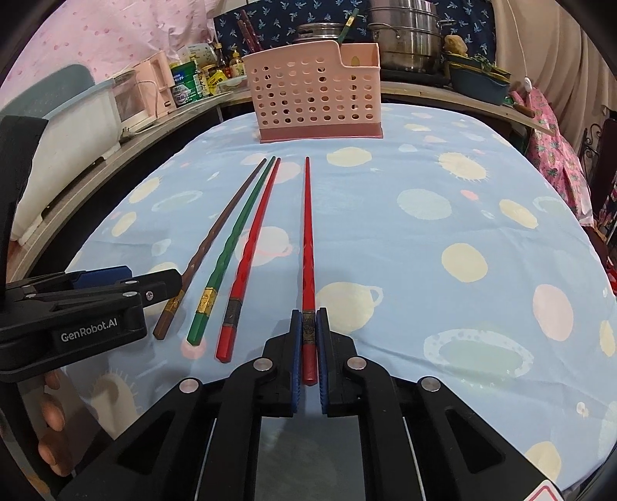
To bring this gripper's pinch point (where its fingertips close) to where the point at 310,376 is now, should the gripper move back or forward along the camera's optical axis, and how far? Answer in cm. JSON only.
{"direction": "back", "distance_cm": 2.6}

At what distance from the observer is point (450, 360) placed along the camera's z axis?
0.10 metres

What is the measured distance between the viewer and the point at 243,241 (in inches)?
7.19

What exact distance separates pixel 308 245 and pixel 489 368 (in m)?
0.14

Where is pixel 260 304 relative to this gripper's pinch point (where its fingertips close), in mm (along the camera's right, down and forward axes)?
(-31, -9, 12)

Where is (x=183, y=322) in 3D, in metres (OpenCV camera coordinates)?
(-0.084, 0.042, 0.138)

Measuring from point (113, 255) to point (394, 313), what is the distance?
11.19 inches

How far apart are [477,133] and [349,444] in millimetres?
485

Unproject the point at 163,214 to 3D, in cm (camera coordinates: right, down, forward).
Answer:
(-17.0, -5.2, 23.7)

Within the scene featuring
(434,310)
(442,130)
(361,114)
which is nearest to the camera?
(434,310)

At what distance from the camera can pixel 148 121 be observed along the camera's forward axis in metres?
0.47

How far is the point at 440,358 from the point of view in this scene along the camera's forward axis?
10.2 centimetres

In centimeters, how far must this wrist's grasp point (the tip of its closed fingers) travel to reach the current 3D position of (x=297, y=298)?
2.0

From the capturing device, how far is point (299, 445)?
0.08 metres

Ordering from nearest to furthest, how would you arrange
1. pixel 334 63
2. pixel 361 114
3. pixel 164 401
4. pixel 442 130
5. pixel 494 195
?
pixel 164 401 < pixel 494 195 < pixel 334 63 < pixel 361 114 < pixel 442 130

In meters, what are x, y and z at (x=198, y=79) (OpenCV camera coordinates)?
(-0.446, -0.714, 0.668)

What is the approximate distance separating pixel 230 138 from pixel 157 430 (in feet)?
1.48

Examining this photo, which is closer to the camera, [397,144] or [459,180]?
[459,180]

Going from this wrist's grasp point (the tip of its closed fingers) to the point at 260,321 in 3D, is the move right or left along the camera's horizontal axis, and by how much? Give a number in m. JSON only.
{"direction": "left", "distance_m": 0.030}

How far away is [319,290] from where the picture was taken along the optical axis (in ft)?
0.47

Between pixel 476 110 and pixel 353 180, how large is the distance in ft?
2.04

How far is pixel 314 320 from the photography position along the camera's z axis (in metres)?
0.12

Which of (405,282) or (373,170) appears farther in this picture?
(373,170)

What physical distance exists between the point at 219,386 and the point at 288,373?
0.02 metres

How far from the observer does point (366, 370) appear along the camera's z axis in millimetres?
72

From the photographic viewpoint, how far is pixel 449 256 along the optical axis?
14.5 cm

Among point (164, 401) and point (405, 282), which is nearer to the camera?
point (164, 401)
